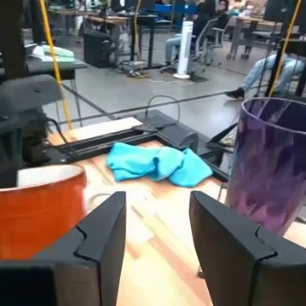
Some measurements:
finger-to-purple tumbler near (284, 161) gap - 17.1 cm.
